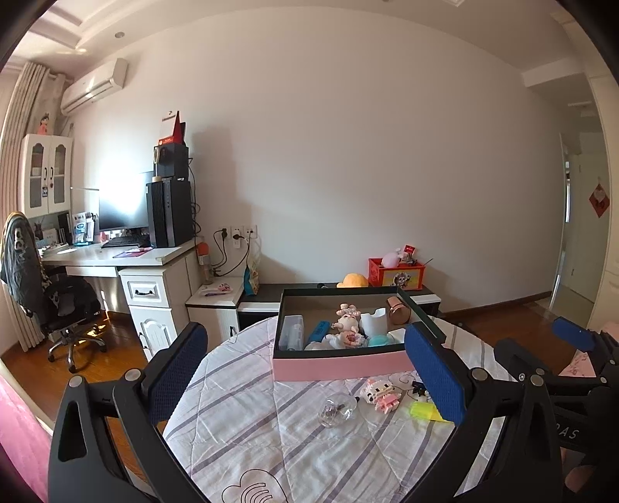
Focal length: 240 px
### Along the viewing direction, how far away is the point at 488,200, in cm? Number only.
149.2

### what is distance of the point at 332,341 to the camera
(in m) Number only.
0.353

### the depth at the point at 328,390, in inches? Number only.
11.9

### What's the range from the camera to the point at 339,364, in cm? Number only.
32.0

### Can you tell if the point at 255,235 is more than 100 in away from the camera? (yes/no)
No.

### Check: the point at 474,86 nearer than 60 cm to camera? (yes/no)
No.

